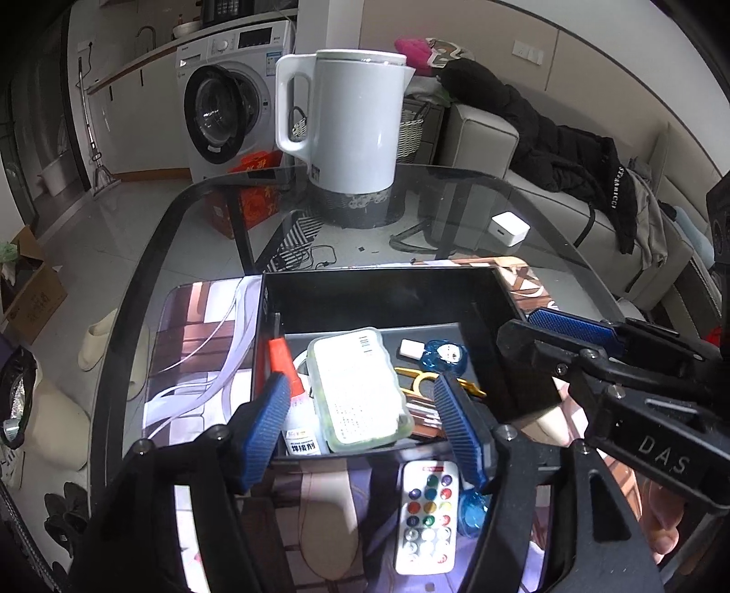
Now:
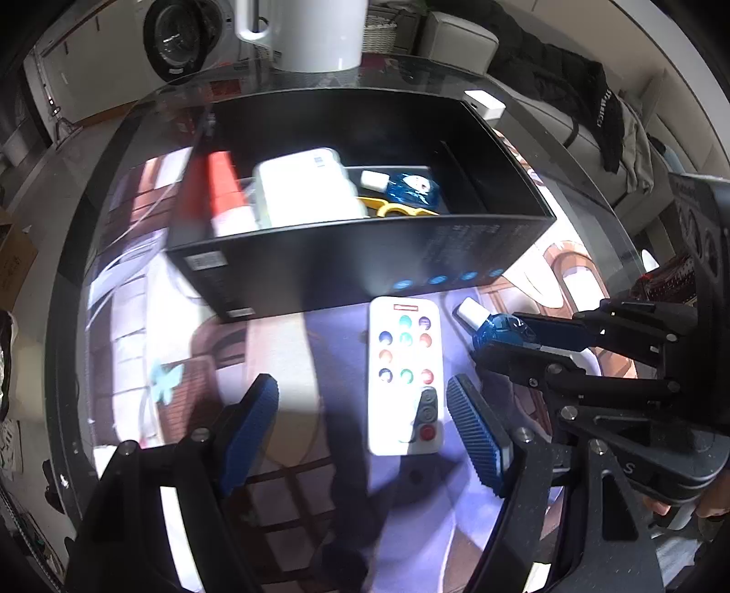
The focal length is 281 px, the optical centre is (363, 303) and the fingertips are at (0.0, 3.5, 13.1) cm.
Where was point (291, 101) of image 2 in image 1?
[335, 276]
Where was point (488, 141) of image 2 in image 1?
[512, 314]
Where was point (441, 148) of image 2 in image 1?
[471, 309]
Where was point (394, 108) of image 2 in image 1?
[431, 280]
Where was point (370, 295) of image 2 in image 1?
[405, 460]
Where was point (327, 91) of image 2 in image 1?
[366, 271]
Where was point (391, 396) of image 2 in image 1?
[416, 535]
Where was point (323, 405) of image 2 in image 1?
[361, 539]
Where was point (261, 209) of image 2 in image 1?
[318, 392]
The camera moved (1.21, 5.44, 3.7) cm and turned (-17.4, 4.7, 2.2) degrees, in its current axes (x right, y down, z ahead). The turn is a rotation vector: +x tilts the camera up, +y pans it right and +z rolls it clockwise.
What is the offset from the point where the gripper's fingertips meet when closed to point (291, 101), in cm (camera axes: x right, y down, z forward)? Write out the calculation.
In image 1: (335, 276)
Lens distortion: too large to triangulate
Estimated depth: about 13.9 cm
Right of the camera: about -4.5 cm
Down from the camera: about -12.7 cm
From the fingertips = (right, down, depth) - fingertips = (-4.5, -12.7, 13.9) - (0.0, 3.5, 13.1) = (-4.5, -16.2, 0.8) cm
If I closed now, would that point be between the fingertips? no
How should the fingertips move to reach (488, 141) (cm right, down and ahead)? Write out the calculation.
In image 1: (512, 314)
Lens distortion: too large to triangulate
Estimated depth: about 14.7 cm
Right of the camera: about 8.1 cm
Down from the camera: about -10.5 cm
From the fingertips = (right, down, depth) - fingertips = (8.1, -10.5, 14.7) - (0.0, 3.5, 13.1) = (8.1, -14.0, 1.6) cm
If I closed now, would that point be between the fingertips? no
